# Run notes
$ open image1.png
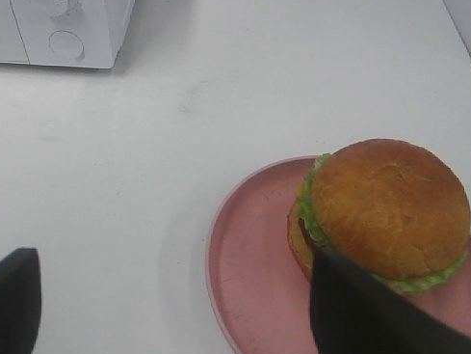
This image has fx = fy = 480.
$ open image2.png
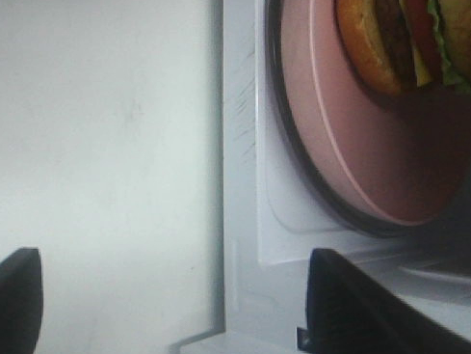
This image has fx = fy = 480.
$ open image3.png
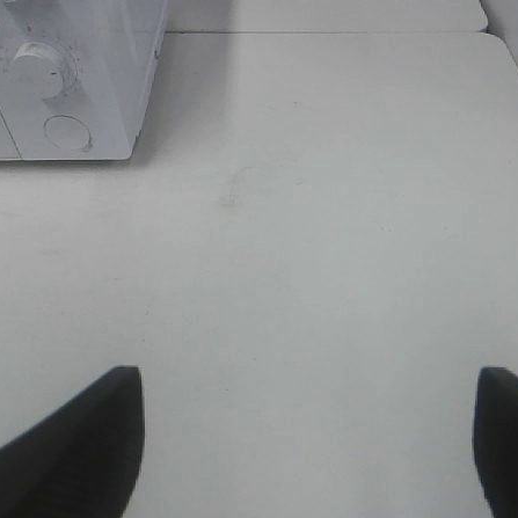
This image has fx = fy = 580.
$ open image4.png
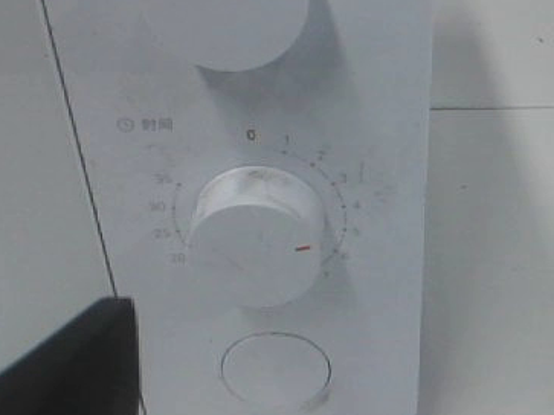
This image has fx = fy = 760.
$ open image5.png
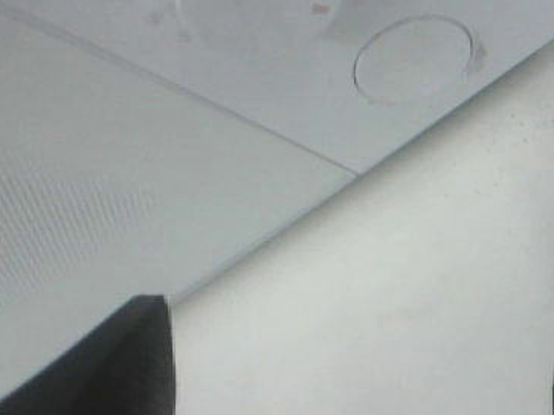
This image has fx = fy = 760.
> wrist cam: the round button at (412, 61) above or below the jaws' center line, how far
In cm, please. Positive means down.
-1.9
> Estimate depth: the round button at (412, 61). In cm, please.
21.8
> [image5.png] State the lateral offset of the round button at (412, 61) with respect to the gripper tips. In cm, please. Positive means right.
1.8
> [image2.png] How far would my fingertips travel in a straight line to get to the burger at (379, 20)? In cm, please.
23.5
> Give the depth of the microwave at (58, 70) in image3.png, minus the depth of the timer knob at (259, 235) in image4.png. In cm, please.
22.3
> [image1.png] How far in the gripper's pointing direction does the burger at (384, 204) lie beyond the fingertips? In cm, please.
17.2
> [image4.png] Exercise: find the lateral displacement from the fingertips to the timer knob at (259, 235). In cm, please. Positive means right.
-2.4
